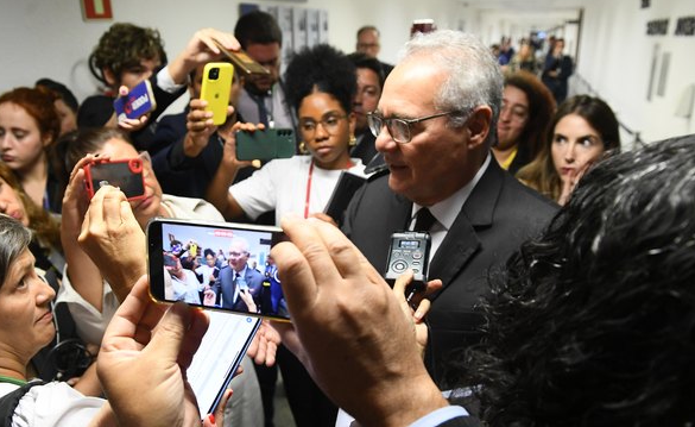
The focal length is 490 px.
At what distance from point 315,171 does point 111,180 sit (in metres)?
1.09

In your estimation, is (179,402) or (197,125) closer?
(179,402)

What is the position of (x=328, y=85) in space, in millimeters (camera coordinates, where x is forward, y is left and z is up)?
(2338, 92, 611)

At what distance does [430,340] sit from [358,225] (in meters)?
0.60

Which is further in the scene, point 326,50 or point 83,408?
point 326,50

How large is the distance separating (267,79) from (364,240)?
6.10 ft

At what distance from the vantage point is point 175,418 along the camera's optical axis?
70 centimetres

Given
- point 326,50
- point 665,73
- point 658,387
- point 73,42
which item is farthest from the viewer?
point 665,73

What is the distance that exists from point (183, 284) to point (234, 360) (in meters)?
0.35

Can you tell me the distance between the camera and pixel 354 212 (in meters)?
1.80

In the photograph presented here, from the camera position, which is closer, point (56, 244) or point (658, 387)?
point (658, 387)

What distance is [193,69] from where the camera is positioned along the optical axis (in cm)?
218

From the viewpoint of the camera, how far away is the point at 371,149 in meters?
2.69

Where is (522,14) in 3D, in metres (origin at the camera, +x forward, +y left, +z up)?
(27.17, -9.43, 10.74)

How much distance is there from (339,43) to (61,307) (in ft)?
23.7

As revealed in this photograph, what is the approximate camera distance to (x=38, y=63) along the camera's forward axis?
3039 mm

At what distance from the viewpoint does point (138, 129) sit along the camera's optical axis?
2103 mm

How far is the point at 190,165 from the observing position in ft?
7.28

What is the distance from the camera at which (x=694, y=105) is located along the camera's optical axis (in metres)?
6.04

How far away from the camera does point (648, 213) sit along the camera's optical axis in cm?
56

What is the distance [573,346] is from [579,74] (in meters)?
22.6

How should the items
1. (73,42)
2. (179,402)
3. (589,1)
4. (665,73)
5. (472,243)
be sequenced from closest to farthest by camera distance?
(179,402), (472,243), (73,42), (665,73), (589,1)

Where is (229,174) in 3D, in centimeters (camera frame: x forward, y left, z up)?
(219, 53, 18)
